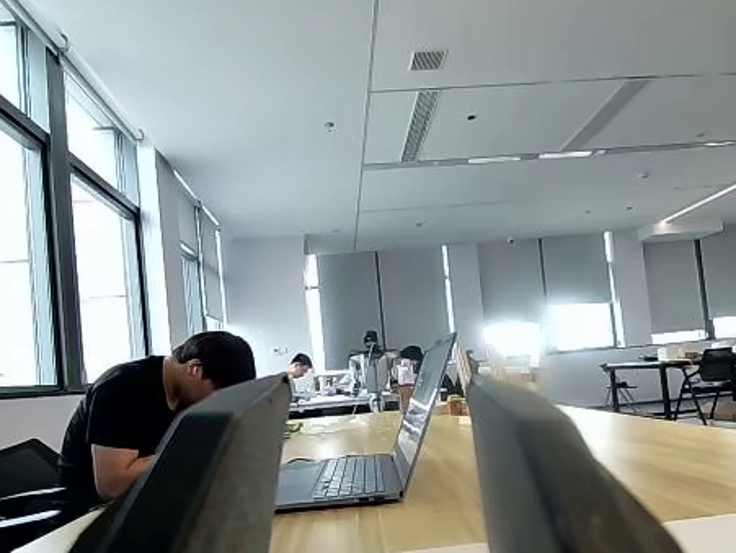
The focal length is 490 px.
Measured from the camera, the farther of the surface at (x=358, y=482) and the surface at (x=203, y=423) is the surface at (x=358, y=482).
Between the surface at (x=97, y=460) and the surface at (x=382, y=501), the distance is 77 cm.
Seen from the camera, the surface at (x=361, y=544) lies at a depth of 40 cm.
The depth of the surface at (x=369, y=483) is 59 cm.
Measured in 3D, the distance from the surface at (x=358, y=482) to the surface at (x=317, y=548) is 20 cm.
